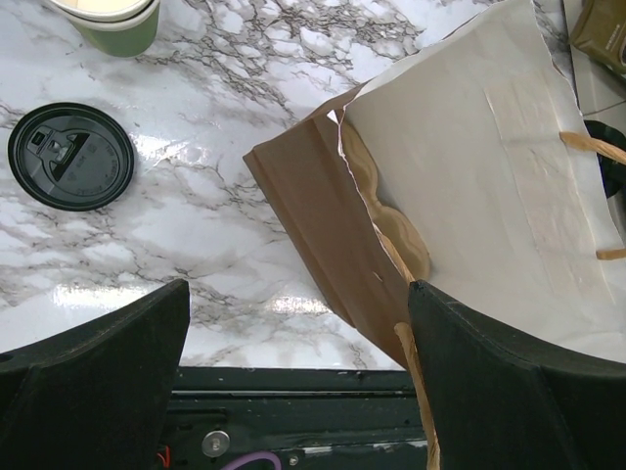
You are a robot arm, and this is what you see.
Question: Depth-wise, which is further back, the lidless green cup seen at <117, 29> or the loose black lid seen at <71, 155>?
Answer: loose black lid

Question: Depth-wise, which is further back, the surface at <26, 261> or the surface at <587, 37>?
Answer: surface at <587, 37>

Question: Depth-wise, which is further back, the surface at <28, 195> or the surface at <326, 300>?
Answer: surface at <326, 300>

Question: Depth-wise, which is further back, the surface at <459, 169> or the surface at <284, 398>?
Answer: surface at <284, 398>

